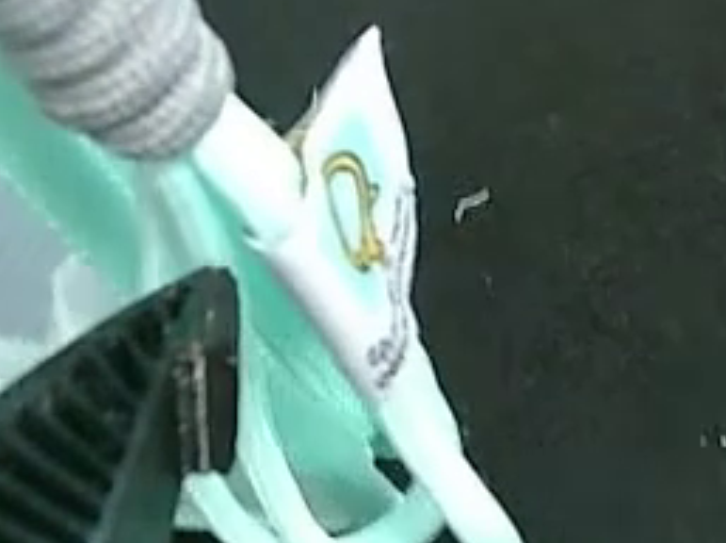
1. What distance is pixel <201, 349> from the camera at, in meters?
About 0.123 m
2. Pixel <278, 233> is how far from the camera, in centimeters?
About 12.3 cm
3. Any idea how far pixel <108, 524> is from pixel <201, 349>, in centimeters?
About 2.6 cm
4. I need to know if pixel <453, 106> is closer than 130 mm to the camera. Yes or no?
No
